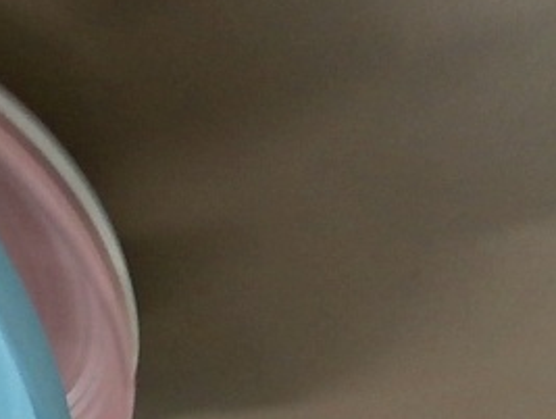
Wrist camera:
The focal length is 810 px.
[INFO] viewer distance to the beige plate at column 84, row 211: 191 mm
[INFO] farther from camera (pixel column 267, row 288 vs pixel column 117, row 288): Pixel column 267, row 288
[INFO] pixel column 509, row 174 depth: 223 mm
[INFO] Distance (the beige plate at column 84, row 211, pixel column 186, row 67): 51 mm
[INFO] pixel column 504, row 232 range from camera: 233 mm
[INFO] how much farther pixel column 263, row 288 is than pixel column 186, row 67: 37 mm
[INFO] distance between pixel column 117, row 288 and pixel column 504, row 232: 106 mm
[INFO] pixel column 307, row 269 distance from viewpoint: 247 mm
